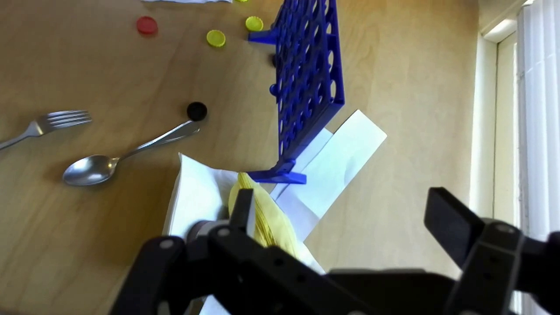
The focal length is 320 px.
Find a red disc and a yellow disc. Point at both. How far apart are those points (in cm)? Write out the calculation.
Red disc: pixel (146, 25), depth ≈ 54.0 cm
Yellow disc: pixel (215, 38), depth ≈ 56.6 cm
Difference across the image ≈ 11.1 cm
Depth difference = 56.6 − 54.0 = 2.6 cm
Total distance = √(difference across the image² + depth difference²) = √(11.1² + 2.6²) = 11.4 cm
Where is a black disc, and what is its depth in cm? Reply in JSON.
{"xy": [196, 111], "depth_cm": 51.2}
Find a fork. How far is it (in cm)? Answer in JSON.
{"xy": [57, 123], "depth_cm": 44.4}
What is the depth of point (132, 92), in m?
0.50
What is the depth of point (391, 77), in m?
0.64
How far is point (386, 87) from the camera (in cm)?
63.1
